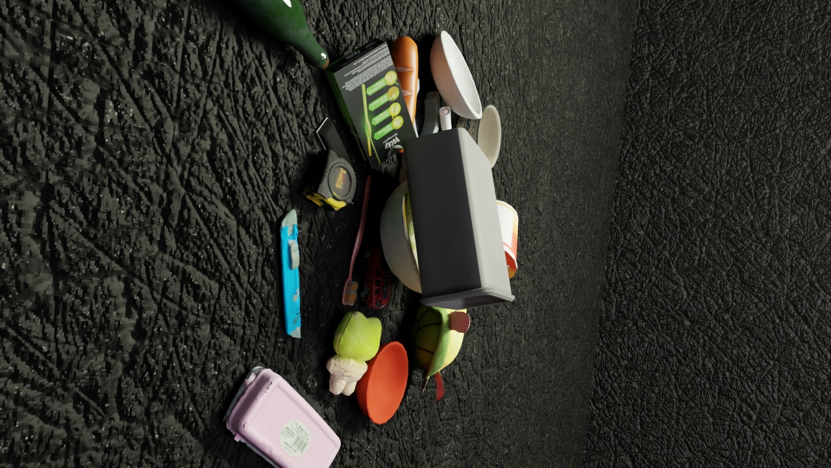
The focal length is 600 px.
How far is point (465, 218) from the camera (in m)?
0.794
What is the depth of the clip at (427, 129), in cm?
95.2
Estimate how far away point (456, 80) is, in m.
0.944
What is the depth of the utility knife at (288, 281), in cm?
70.2
